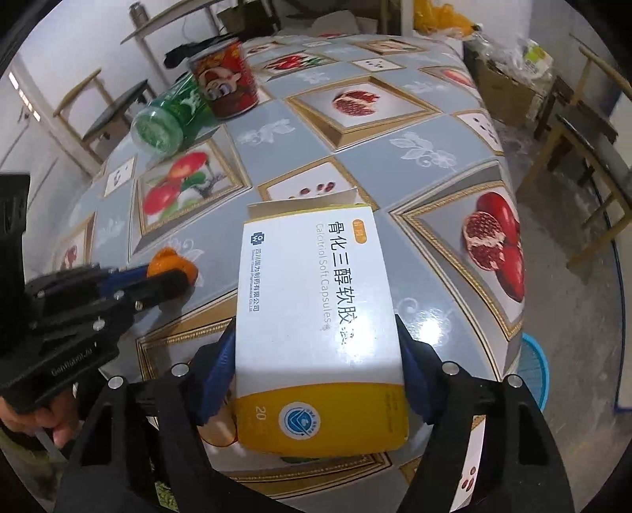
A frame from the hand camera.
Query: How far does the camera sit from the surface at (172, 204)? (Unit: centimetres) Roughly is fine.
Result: 20 cm
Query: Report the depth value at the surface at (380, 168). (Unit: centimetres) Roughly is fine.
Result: 17 cm
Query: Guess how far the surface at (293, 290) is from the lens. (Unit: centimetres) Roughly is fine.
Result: 11 cm
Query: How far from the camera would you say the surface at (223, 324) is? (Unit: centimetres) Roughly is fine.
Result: 14 cm
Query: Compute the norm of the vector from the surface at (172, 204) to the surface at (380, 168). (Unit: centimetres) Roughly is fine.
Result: 19 cm
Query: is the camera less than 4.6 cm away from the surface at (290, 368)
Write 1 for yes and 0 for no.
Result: 0
